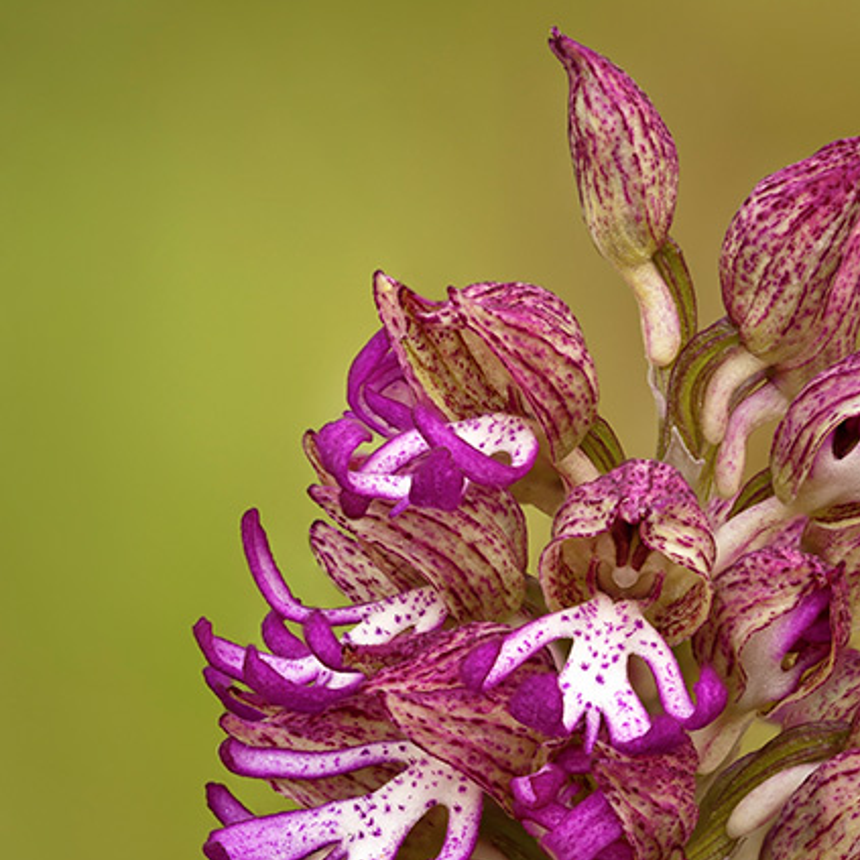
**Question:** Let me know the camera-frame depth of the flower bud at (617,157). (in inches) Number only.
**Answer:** 5.8

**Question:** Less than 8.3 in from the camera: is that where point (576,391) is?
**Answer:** Yes.

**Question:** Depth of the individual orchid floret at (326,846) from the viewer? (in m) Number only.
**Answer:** 0.143

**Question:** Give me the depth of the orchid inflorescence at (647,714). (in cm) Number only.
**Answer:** 13.6

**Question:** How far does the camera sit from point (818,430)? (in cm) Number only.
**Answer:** 14.0

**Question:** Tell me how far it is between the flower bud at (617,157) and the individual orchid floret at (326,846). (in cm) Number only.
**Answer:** 3.6

